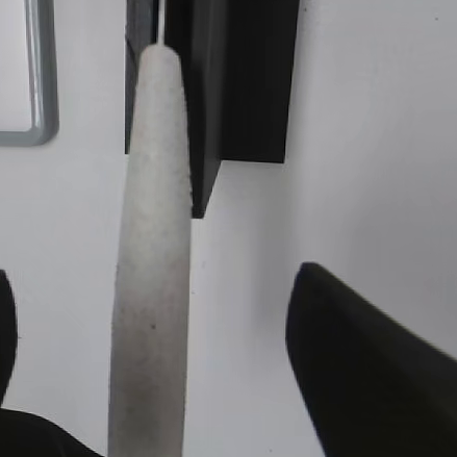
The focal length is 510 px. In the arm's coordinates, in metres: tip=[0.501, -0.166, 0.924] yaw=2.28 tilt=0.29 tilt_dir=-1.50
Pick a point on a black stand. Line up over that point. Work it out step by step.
Black stand: at (239, 65)
Where the gripper would land: (153, 308)
Gap right in the image ≈ 0.011 m
Gap up in the image ≈ 0.057 m
Image right, in the arm's axes = (cos(yaw), sin(yaw)) = (cos(2.28), sin(2.28)) = (-0.651, 0.759)
Image up, in the arm's axes = (-sin(yaw), cos(yaw)) = (-0.759, -0.651)
Move = gap right * image right + gap up * image up = 0.011 * (-0.651, 0.759) + 0.057 * (-0.759, -0.651) = (-0.050, -0.029) m
New position = tip + move = (0.501, -0.166) + (-0.050, -0.029) = (0.451, -0.195) m
Distance to move = sqrt((-0.050)^2 + (-0.029)^2) = 0.058 m
Already lined up (within 0.02 m)? 0.058 >= 0.02, so no
